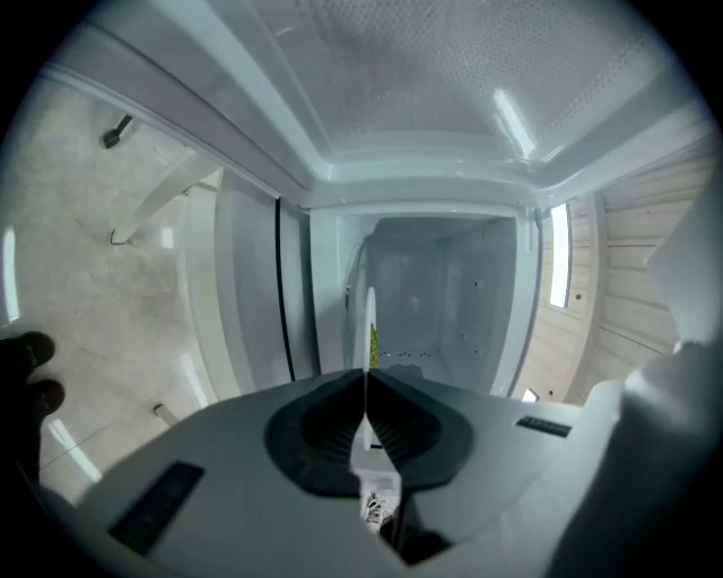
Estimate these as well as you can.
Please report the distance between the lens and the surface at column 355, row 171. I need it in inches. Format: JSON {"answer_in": 4.0}
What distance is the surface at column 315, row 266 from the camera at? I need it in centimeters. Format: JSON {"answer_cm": 16.4}
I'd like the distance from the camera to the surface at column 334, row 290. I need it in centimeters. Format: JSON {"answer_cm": 16.6}
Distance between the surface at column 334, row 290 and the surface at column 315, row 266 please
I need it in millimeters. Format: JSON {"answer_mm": 30}
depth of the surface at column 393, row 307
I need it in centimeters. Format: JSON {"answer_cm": 42.0}
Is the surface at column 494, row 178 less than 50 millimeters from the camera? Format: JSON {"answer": false}
